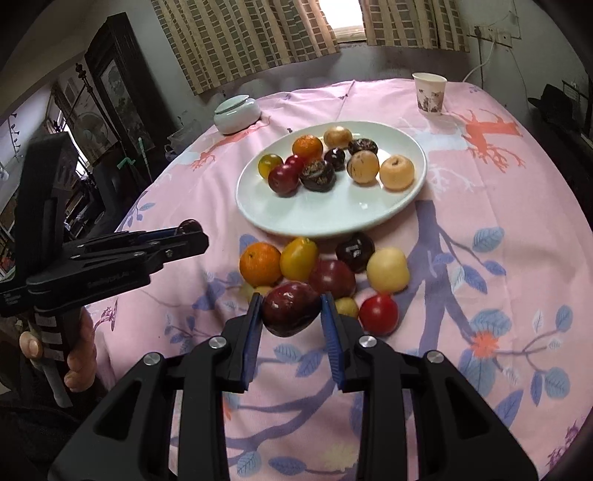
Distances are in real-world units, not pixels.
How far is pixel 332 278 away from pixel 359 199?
122 millimetres

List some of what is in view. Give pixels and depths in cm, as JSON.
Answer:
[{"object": "dark red plum", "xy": [291, 309], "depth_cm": 10.8}, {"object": "plate", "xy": [334, 218], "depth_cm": 25.0}]

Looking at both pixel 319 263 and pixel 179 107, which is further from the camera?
pixel 179 107

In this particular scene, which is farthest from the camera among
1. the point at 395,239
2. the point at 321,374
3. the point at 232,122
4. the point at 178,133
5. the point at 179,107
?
the point at 179,107

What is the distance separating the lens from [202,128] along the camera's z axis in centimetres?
112.1

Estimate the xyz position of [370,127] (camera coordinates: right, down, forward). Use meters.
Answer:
(0.124, -0.185, 0.320)

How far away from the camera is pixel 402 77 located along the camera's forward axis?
80.8cm

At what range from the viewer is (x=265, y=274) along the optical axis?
21.1 centimetres

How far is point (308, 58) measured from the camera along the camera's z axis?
810 mm

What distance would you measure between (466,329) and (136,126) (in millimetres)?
2013

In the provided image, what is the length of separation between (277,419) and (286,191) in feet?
0.832

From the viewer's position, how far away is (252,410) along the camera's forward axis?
146 mm

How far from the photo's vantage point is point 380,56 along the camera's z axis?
0.761 meters

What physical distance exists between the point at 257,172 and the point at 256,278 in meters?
0.191

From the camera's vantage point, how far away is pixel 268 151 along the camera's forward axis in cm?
35.7

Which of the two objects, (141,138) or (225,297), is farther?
(141,138)

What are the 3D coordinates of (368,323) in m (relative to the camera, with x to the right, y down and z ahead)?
(0.056, 0.061, 0.156)

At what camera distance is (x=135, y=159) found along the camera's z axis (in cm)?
148.6
